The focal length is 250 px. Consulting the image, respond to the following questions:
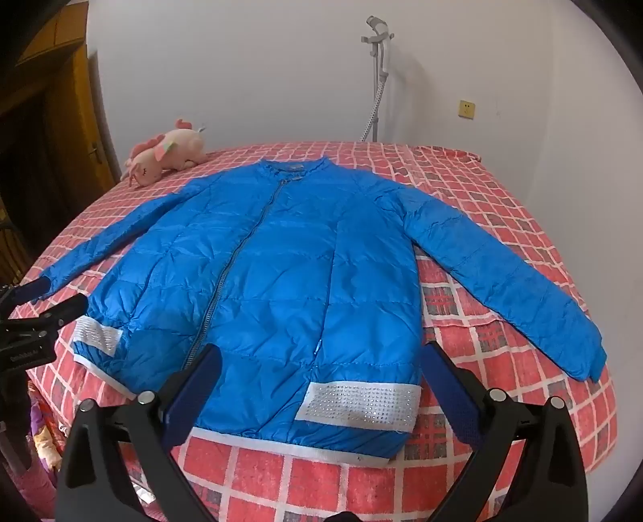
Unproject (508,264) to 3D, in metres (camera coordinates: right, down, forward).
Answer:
(0.283, -0.014, 0.298)

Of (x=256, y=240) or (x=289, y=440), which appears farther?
(x=256, y=240)

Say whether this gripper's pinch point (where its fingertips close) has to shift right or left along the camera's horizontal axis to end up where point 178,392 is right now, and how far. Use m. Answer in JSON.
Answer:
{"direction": "left", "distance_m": 0.051}

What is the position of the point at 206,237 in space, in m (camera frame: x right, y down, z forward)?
(-0.177, -0.056, 0.347)

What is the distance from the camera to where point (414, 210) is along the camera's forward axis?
0.356m

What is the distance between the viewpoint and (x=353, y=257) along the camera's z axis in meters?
0.298

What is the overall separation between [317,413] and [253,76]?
138.5 cm

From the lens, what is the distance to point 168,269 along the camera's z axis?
297 mm

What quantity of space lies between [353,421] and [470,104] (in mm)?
1375

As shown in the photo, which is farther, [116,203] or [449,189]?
[116,203]

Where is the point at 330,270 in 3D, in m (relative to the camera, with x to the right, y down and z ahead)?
(0.009, -0.004, 0.283)

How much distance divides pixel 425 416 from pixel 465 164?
2.581 feet

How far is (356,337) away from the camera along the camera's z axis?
0.218 m

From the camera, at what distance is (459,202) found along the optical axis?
1.492 feet

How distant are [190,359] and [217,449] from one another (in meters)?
0.093

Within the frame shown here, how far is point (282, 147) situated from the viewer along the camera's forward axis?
77.0cm

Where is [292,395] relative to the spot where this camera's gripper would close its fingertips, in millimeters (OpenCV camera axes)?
(-27, 67, 62)

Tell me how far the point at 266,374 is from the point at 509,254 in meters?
0.393

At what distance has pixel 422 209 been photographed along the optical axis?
36.4 cm

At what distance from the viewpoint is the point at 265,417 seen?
6.92 inches

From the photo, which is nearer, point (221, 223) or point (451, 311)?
point (451, 311)

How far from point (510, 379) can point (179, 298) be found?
0.391m

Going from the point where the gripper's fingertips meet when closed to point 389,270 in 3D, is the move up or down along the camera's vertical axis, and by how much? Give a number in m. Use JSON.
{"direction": "up", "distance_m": 0.040}

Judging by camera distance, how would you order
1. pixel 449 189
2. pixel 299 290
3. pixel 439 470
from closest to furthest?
pixel 439 470
pixel 299 290
pixel 449 189

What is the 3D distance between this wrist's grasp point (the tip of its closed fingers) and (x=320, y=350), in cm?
9.5

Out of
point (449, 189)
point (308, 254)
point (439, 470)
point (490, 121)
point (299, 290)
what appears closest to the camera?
point (439, 470)

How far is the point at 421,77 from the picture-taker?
82.4cm
